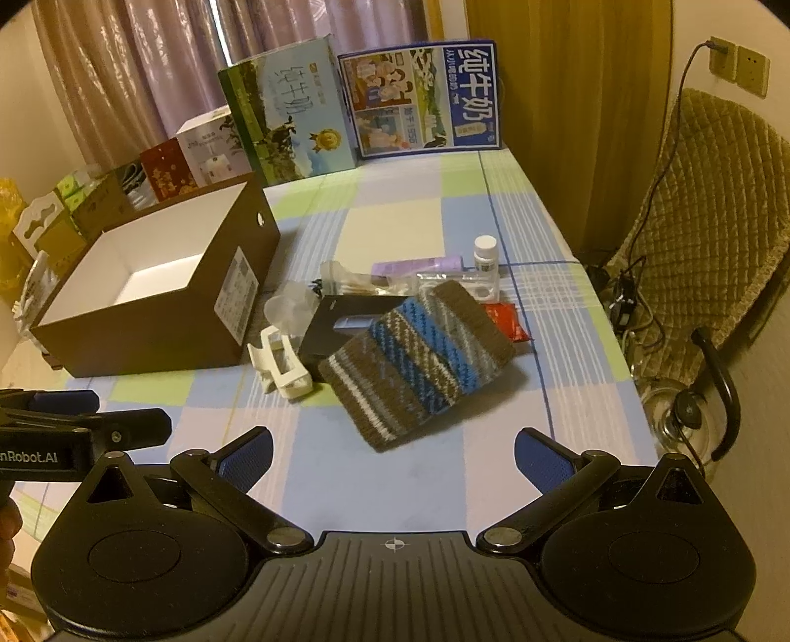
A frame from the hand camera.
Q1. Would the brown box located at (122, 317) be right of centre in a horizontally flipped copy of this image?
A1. yes

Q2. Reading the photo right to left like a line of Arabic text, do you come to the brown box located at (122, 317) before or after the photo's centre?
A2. after

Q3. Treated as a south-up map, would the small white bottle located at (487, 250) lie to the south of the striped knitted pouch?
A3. yes

